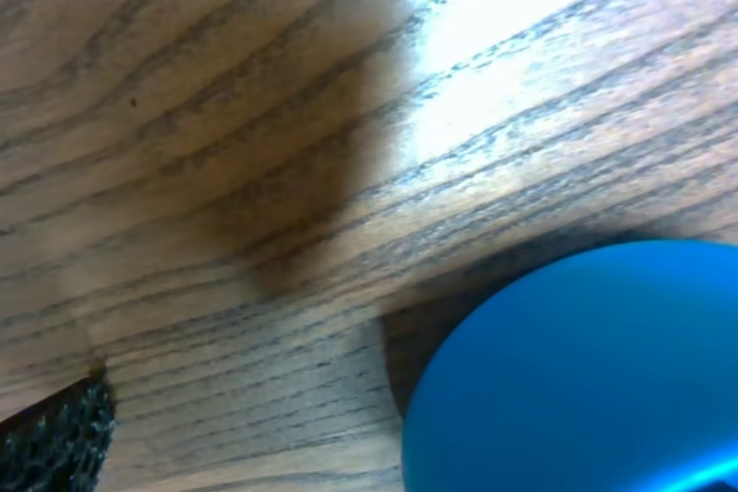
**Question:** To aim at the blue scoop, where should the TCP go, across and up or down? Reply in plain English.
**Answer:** 3.3 cm to the right and 3.3 cm up to line up with the blue scoop.

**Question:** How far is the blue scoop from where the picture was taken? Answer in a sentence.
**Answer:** The depth is 5.4 cm.

